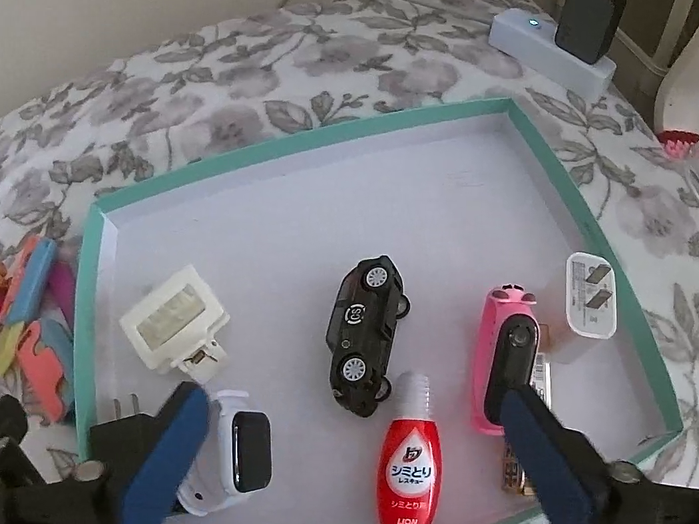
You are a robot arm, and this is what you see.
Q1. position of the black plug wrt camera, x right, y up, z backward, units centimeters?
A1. (17.6, 19.6, -26.7)

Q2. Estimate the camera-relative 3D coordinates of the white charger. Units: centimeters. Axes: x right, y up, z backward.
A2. (10.9, -1.1, -16.4)

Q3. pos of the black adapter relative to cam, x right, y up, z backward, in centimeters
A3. (-10.9, -7.8, -16.6)

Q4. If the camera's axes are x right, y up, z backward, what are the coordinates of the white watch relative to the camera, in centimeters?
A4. (-4.8, -7.6, -15.7)

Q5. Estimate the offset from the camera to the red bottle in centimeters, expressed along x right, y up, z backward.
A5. (2.4, -8.6, -15.8)

